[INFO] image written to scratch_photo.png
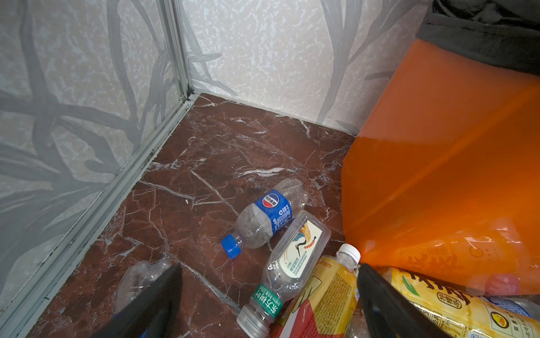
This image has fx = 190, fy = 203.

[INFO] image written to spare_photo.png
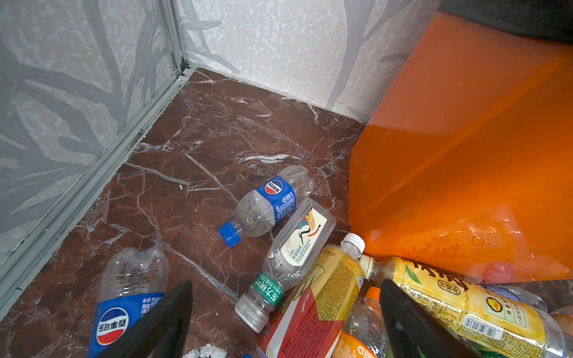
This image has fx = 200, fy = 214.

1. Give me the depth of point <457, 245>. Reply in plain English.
The z-distance from the camera to point <457, 245> is 0.231 m.
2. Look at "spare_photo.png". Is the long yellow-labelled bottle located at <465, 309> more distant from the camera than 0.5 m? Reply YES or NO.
NO
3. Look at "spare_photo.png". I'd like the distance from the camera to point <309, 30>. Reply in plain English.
Point <309, 30> has a depth from the camera of 0.409 m.
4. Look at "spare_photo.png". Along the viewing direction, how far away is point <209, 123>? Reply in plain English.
In camera coordinates, point <209, 123> has a depth of 0.400 m.
